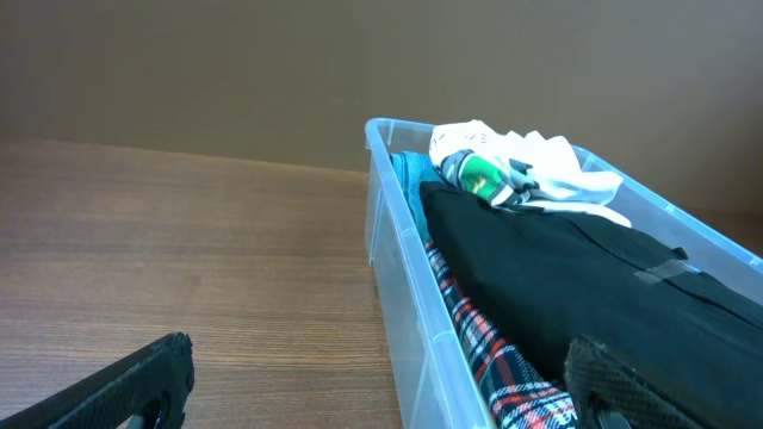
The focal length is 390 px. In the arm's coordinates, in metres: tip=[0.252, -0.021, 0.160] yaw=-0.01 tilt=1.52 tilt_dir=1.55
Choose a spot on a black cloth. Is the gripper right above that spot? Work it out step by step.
Black cloth: pixel (554, 269)
Spot straight below the gripper: below the picture
Error right in the picture ≈ 0.120 m
Error up in the picture ≈ 0.128 m
Picture right, in the arm's axes = (cos(yaw), sin(yaw)) = (cos(-0.01), sin(-0.01)) = (1.000, -0.010)
Picture up, in the arm's axes = (-sin(yaw), cos(yaw)) = (0.010, 1.000)
Move = error right * picture right + error up * picture up = 0.120 * (1.000, -0.010) + 0.128 * (0.010, 1.000) = (0.121, 0.127) m
New position = tip + move = (0.252, -0.021) + (0.121, 0.127) = (0.373, 0.106) m
Distance to move = sqrt(0.121^2 + 0.127^2) = 0.175 m
Lined up (within 0.02 m)? 0.175 >= 0.02, so no
